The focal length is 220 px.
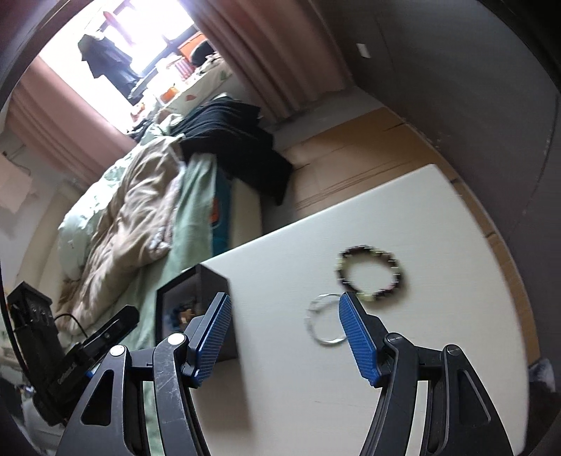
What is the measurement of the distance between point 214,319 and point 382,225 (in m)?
0.20

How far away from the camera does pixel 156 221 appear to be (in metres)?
0.49

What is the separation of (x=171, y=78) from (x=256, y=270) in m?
2.38

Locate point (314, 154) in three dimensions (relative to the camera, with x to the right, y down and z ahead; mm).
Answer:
(160, -460, 1066)

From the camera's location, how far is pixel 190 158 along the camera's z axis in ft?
2.17

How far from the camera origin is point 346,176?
884 mm

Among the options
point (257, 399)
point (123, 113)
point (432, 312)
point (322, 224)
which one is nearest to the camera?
point (432, 312)

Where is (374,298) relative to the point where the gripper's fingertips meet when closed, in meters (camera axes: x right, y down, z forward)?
(0.085, 0.017, 0.059)

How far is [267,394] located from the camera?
7.52 inches

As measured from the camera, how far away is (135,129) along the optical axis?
5.268 ft

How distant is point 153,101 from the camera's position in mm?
1623

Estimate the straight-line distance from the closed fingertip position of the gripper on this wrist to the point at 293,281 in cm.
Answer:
11.8

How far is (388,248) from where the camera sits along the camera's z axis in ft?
0.67

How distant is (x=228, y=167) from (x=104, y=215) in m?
0.71

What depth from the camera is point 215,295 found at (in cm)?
25.2

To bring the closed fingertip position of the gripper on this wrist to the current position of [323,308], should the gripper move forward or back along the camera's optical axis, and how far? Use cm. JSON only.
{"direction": "forward", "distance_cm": 8.4}

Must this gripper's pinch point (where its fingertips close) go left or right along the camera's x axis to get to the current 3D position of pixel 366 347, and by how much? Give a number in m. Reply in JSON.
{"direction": "right", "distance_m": 0.032}

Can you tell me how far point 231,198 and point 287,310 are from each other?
1.916ft

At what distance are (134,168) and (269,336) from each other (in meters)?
0.78

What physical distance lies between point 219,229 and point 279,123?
1.19m

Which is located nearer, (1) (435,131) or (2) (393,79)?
(1) (435,131)

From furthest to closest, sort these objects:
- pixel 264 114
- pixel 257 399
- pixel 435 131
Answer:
1. pixel 264 114
2. pixel 435 131
3. pixel 257 399

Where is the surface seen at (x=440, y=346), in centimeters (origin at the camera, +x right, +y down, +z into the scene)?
(13.6, 9.0, 13.5)

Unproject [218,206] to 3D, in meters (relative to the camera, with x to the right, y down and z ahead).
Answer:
(-0.202, -0.109, 0.640)

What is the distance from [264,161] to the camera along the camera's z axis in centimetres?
90.6

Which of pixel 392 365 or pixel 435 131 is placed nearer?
pixel 392 365
